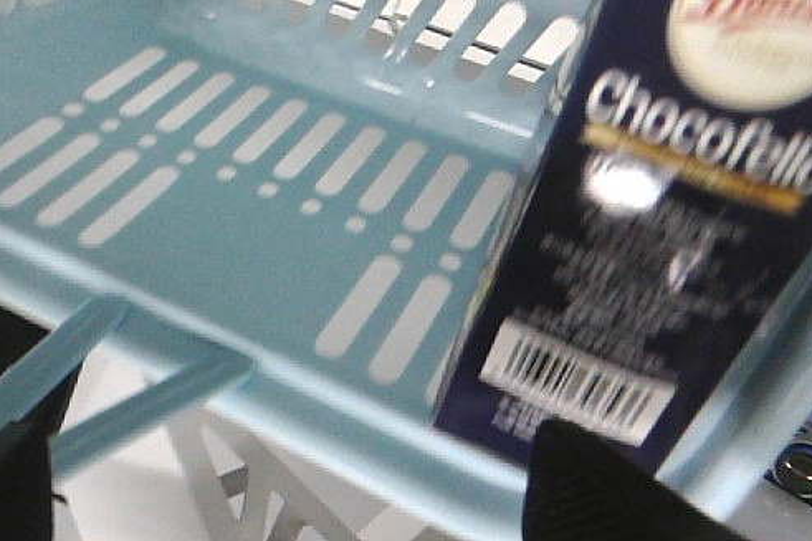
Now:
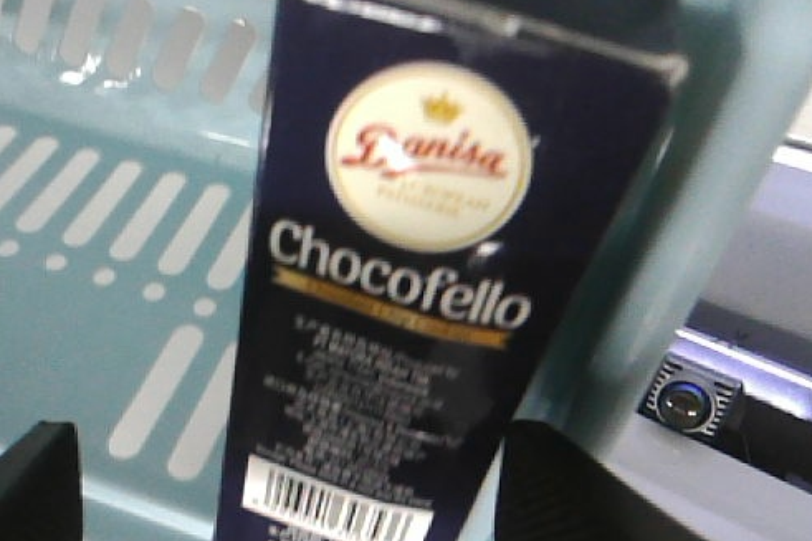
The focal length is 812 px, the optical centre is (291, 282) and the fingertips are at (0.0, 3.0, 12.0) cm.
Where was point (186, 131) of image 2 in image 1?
[387, 92]
